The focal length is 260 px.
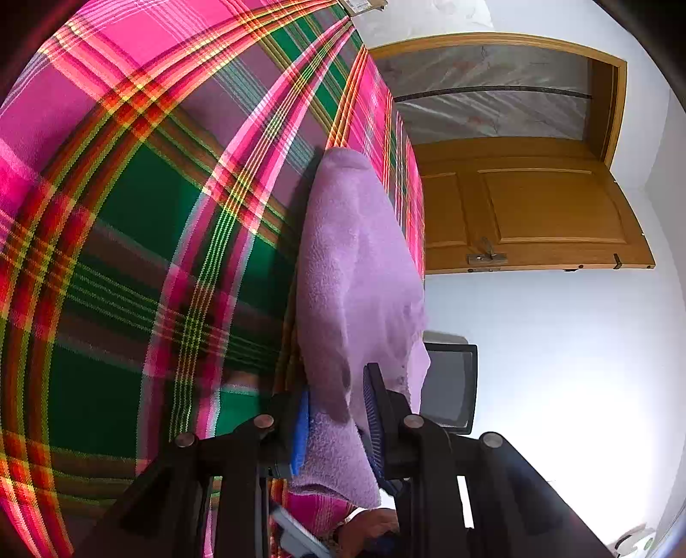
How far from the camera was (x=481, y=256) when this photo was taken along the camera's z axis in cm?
103.8

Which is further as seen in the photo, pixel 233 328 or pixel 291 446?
pixel 233 328

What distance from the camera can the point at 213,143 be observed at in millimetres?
100

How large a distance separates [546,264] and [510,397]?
2.066 ft

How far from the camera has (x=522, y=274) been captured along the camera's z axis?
111.1 cm

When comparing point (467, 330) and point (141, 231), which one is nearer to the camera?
point (141, 231)

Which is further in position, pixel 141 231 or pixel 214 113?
pixel 214 113

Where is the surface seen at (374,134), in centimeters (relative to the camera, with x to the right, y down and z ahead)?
(4.9, -24.2, 32.3)

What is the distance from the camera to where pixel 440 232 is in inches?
46.61

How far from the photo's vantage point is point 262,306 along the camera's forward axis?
0.135m

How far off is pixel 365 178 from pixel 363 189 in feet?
0.039

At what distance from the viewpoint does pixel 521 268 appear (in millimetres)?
944

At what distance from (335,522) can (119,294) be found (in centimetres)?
25.0

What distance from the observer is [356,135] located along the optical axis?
0.262 metres

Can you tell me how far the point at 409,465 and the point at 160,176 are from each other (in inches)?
5.40

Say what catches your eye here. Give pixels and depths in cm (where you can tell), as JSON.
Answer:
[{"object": "folded purple fleece cloth", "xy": [355, 257]}, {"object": "wooden door", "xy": [535, 206], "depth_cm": 99.6}]

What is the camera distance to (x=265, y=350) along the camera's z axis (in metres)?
0.135

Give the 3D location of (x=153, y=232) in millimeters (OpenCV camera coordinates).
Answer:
(-71, -26, 79)
